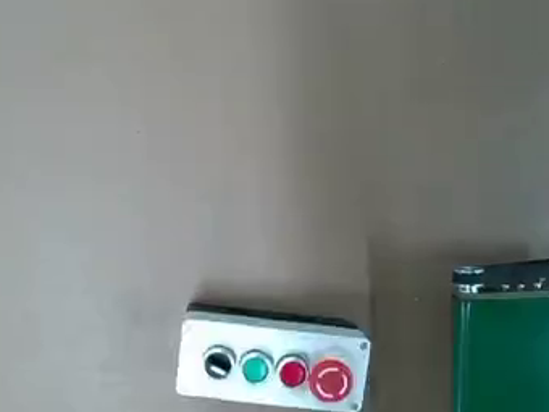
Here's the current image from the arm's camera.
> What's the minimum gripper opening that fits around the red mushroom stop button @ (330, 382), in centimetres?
Approx. 3.8 cm
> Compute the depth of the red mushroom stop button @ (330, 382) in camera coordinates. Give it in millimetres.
Approx. 546 mm
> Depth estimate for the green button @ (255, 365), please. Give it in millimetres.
Approx. 554 mm
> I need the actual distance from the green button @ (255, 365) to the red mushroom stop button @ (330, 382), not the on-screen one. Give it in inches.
Approx. 2.6 in
